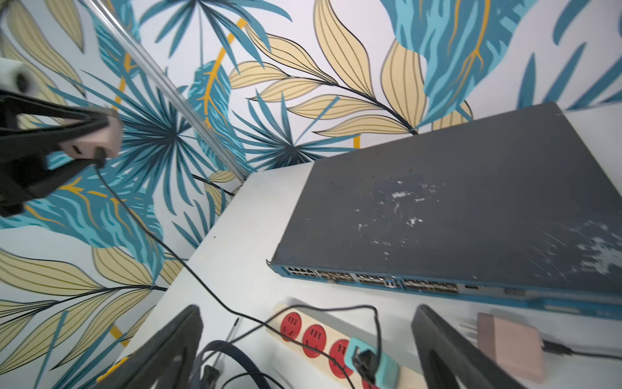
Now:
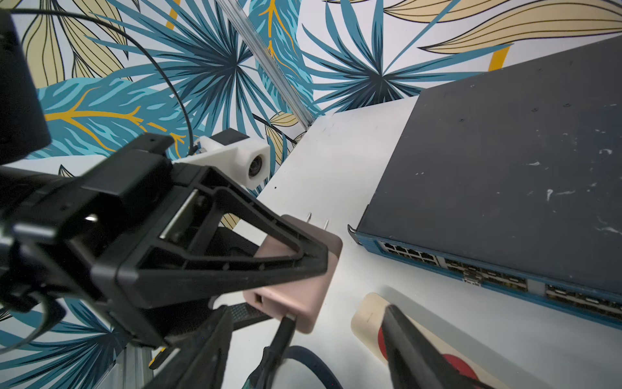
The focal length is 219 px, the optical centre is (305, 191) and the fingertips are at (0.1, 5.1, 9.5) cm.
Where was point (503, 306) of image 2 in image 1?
[349, 293]
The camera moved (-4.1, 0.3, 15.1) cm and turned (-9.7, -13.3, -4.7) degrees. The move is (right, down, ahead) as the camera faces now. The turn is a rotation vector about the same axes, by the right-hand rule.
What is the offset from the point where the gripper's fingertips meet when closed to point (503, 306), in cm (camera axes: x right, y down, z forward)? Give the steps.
Match in image 1: (349, 293)
Lens distortion: small
With the camera's turn undone = (349, 293) rotated by (9.7, 13.3, 4.7) degrees = (393, 261)
Parallax in x = 393 − 503 = -110 px
Pixels from centre = 393 − 305 = 88 px
Depth = (focal length × move right − pixels from centre × move ahead) ÷ parallax = (219 × (-4.1) − 88 × 15.1) ÷ (-110) = (-897.9 − 1328.8) ÷ (-110) = -2226.7 ÷ (-110) = 20.2 cm
Right of the camera ≈ 18.3 cm
Down from the camera ≈ 10.0 cm
Offset = (right, down, depth) − fingertips = (18.3, 10.0, 20.2) − (0.1, 5.1, 9.5) = (18.2, 4.9, 10.7) cm
Between the fingers? no
